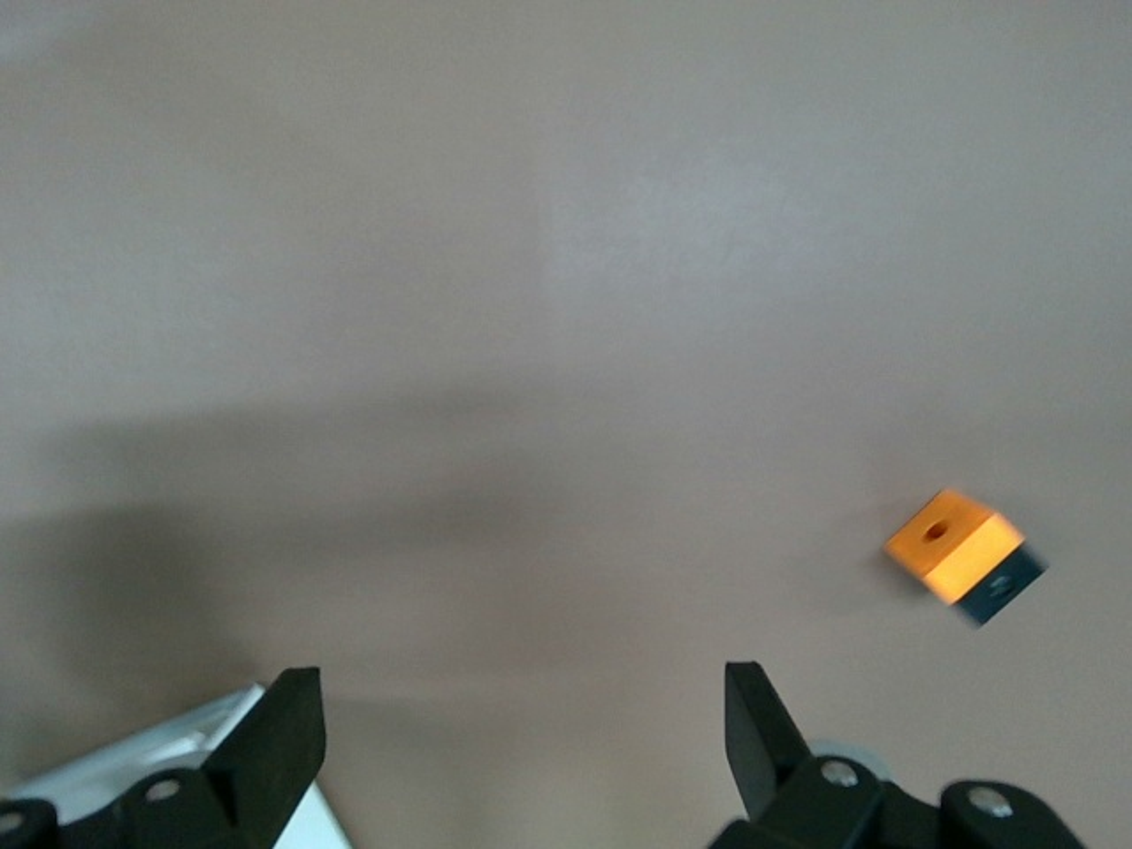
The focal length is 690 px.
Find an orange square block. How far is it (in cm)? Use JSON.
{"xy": [957, 554], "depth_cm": 52.5}
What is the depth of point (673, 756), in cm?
64.4
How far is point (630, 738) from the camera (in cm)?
64.2
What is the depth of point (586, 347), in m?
0.574
